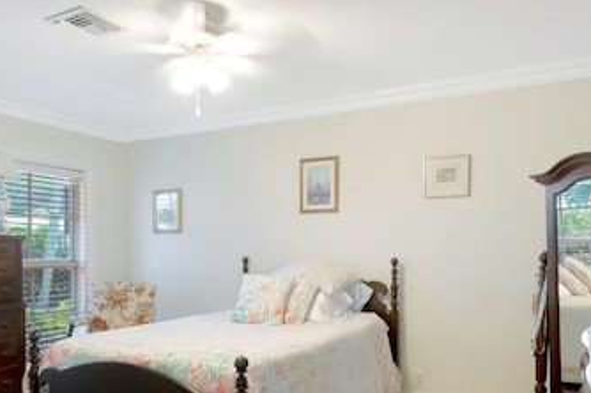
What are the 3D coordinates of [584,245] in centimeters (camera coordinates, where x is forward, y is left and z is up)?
(274, -159, -27)

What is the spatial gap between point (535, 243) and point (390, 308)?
3.54 ft

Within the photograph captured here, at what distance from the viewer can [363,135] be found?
396cm

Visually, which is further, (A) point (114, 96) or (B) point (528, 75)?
(A) point (114, 96)

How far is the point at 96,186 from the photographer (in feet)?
16.1

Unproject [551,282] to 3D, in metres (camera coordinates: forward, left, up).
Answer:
(2.83, -1.46, -0.50)

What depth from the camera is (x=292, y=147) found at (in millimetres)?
4242

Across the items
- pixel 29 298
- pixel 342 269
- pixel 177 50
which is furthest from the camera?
pixel 29 298

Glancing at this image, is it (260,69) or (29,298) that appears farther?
(29,298)

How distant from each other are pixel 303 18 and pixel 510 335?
7.87ft

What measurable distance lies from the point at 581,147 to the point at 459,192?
0.80 metres

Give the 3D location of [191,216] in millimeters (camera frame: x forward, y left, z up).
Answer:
(4700, 956, -202)

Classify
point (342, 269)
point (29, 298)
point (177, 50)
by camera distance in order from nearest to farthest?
point (177, 50) < point (342, 269) < point (29, 298)

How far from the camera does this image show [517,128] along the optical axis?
342 cm

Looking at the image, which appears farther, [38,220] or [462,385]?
[38,220]

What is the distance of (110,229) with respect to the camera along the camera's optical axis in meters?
4.99

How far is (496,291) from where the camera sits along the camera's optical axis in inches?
133

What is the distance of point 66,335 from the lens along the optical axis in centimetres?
446

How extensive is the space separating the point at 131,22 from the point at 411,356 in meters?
2.84

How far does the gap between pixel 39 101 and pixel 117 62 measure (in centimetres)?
128

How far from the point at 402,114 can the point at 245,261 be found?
173cm

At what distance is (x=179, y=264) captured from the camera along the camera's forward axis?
473 cm

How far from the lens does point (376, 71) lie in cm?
343
